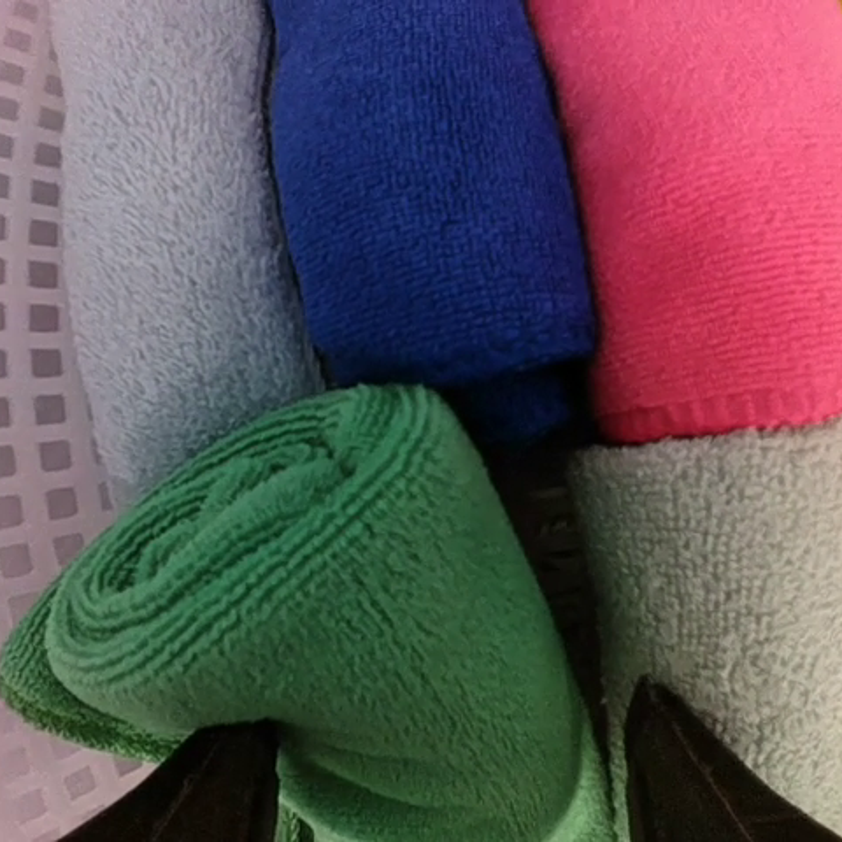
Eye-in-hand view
1. To set a sponge in the opposite half of the image from the pale grey roll located at (741, 544), should the robot put it in the right or left half?
left
2. Were the photo reflected across its vertical midline, where would the pale grey roll located at (741, 544) end up, right or left?
left
3. To centre the pink roll located at (763, 262) in the photo, should the camera be panned right or left?
right
4. If we cropped this photo down to only its left half, would the pink roll located at (763, 262) still be in it?
no
